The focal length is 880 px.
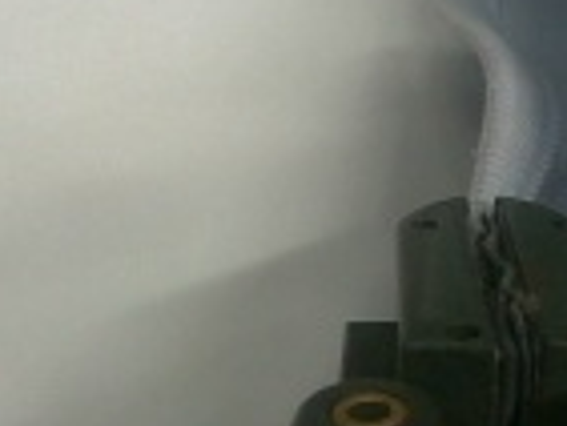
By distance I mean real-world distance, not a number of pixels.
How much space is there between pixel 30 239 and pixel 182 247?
0.024m

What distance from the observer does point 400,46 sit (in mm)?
167

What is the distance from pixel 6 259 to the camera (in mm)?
144

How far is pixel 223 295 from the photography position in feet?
0.467

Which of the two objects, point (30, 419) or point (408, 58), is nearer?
point (30, 419)

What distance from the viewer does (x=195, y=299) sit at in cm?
14.2

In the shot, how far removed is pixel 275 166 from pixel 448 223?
56 mm

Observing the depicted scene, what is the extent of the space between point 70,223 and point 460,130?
0.230ft

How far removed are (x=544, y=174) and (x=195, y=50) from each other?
0.229ft

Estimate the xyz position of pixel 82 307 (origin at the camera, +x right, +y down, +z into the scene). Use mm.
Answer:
(-31, 15, 140)

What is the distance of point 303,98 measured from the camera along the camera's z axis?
0.161 metres

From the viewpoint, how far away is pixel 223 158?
15.4 centimetres

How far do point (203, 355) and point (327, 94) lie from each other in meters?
0.054

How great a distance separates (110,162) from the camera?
0.500 ft

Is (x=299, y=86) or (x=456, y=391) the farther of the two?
(x=299, y=86)

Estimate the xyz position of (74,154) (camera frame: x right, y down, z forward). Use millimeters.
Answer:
(-34, -10, 153)

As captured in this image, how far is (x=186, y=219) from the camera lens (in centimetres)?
14.8

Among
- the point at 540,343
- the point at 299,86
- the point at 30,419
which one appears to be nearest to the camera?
the point at 540,343

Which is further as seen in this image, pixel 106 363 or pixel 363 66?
pixel 363 66

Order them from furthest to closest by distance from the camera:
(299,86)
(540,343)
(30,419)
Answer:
1. (299,86)
2. (30,419)
3. (540,343)

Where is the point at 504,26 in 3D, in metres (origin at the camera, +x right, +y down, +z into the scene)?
(0.034, -0.029, 0.132)

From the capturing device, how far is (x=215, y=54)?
16.4cm

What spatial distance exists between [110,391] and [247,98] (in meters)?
0.057
